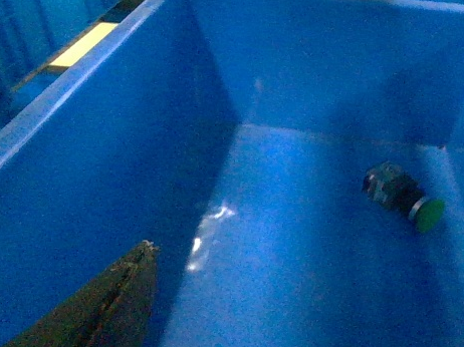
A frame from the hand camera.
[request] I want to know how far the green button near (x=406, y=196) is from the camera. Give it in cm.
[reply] Approximately 39.1 centimetres
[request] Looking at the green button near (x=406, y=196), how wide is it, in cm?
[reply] Approximately 3.8 centimetres
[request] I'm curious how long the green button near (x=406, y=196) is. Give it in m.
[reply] Approximately 0.083 metres
